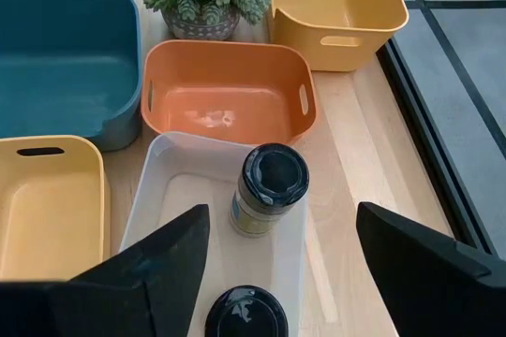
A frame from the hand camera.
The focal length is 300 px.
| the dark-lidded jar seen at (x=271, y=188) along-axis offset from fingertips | 0.08 m |
